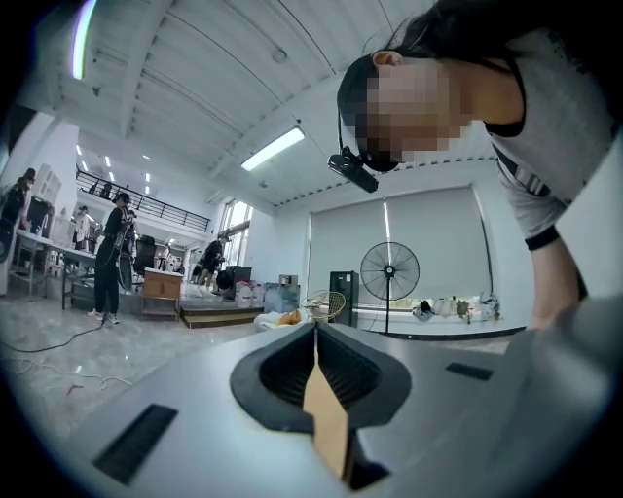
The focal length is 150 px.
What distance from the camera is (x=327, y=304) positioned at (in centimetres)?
272.1

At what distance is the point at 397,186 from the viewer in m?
2.416

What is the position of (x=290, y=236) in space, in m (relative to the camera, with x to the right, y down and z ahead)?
(-0.559, -0.326, 3.535)

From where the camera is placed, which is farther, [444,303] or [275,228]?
[275,228]

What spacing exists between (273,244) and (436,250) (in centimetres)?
361.2

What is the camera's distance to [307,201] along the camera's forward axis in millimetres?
3346

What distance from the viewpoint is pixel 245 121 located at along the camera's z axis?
152.5 centimetres

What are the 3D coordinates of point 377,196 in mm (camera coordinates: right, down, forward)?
(1278, -1072, 2717)

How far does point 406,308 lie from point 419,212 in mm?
1742

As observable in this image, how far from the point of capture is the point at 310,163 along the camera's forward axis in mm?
2394

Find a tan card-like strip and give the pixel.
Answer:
(326, 419)

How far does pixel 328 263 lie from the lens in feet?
10.162

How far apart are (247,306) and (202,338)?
1453 mm

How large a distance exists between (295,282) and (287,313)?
3.228ft

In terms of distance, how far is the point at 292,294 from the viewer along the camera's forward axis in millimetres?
2770

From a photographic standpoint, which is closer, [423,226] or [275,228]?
[423,226]

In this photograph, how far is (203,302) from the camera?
2454 millimetres

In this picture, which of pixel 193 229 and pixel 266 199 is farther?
pixel 193 229
